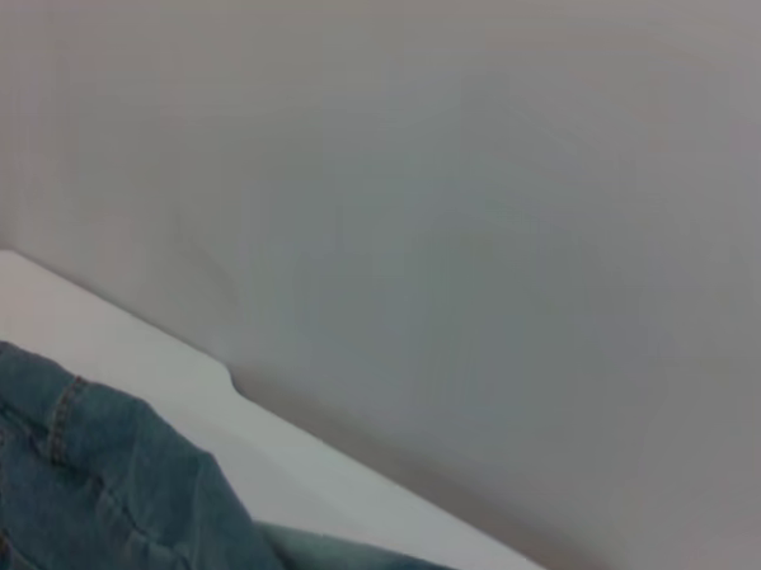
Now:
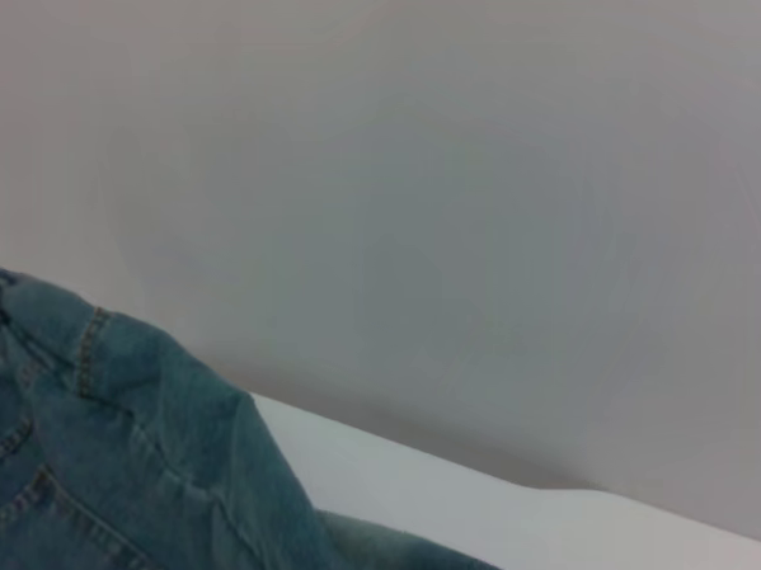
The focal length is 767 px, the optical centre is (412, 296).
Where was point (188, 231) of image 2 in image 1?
[245, 258]
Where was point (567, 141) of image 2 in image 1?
[642, 249]
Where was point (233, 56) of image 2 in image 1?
[307, 101]
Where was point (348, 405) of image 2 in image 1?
[387, 452]
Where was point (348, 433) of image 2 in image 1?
[385, 486]
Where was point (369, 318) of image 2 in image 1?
[417, 375]
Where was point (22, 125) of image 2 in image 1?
[91, 126]
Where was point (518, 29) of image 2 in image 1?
[605, 130]
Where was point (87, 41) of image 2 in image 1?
[162, 58]
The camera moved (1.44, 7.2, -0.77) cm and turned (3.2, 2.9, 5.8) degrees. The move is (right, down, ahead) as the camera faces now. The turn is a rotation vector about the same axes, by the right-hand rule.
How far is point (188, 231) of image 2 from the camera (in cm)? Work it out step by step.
In image 1: (245, 258)
Lens distortion: small
With the camera's turn undone = (245, 258) rotated by (-3.2, -2.9, -5.8) degrees = (203, 320)
Disparity in y = 320 − 231 = 89 px
Pixels from centre = 320 − 296 = 24 px
Depth = (focal length × move down − pixels from centre × move ahead) / disparity = (767 × 7.2 − 24 × (-0.77)) / 89 = (5522.4 − (-18.48)) / 89 = 5540.88 / 89 = 62.3 cm
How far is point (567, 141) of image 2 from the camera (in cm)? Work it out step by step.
In image 1: (642, 249)
Lens distortion: small
With the camera's turn undone = (642, 249) rotated by (-3.2, -2.9, -5.8) degrees = (596, 272)
Disparity in y = 272 − 141 = 131 px
Pixels from centre = 272 − 296 = -24 px
Depth = (focal length × move down − pixels from centre × move ahead) / disparity = (767 × 7.2 − (-24) × (-0.77)) / 131 = (5522.4 − 18.48) / 131 = 5503.92 / 131 = 42.0 cm
